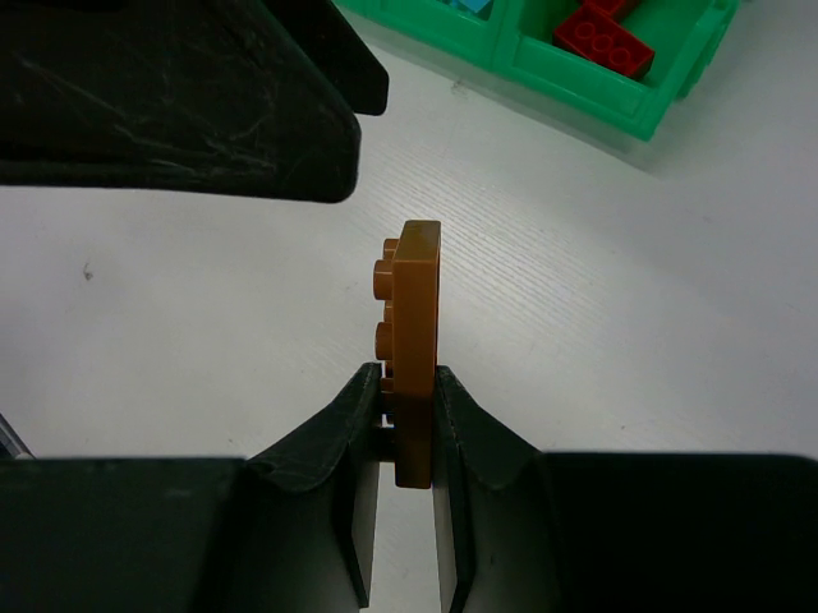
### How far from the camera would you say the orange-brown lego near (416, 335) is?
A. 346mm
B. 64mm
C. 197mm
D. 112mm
D

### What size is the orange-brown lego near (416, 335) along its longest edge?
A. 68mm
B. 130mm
A

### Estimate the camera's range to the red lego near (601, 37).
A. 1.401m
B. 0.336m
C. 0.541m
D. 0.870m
B

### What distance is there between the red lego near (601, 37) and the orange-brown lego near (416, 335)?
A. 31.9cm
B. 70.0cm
A

